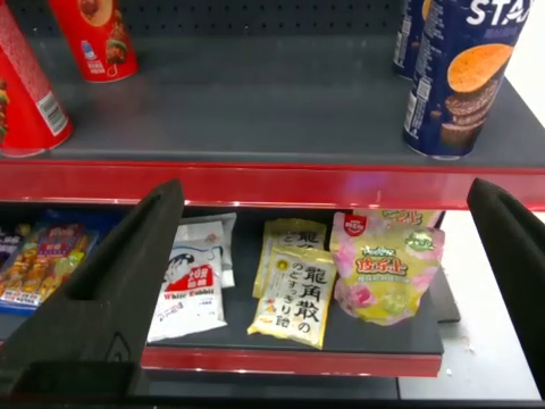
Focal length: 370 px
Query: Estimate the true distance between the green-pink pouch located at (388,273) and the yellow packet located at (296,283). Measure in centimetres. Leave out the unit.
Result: 18.5
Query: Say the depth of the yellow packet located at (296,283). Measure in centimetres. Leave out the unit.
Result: 71.2
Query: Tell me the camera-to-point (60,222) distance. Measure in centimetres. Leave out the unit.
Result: 84.2
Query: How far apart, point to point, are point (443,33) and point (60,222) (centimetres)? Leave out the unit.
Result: 84.3
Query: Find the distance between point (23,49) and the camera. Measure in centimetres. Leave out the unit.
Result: 31.3
